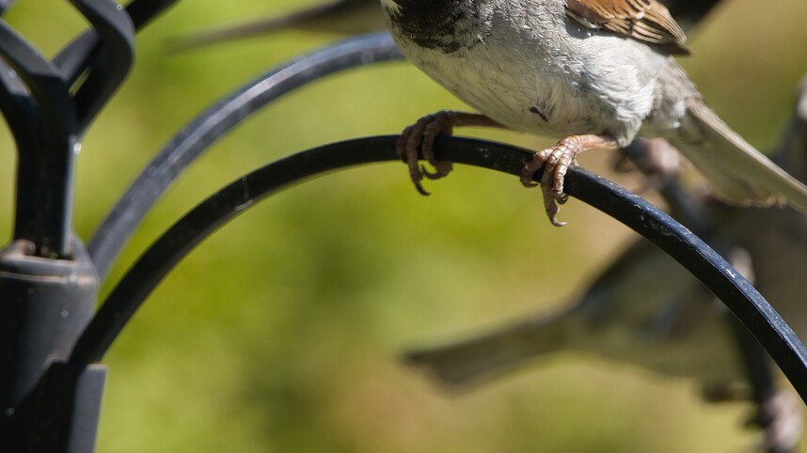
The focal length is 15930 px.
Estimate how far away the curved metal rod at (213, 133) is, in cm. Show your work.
Edge pixels: (89, 253), (385, 32)
Real size ≈ 8.2 cm
Apparent size = √((385 - 89)² + (253 - 32)²) = 369 px
Depth = focal length · real size / apparent size = 15930 · 8.2 / 369 = 354.0 cm
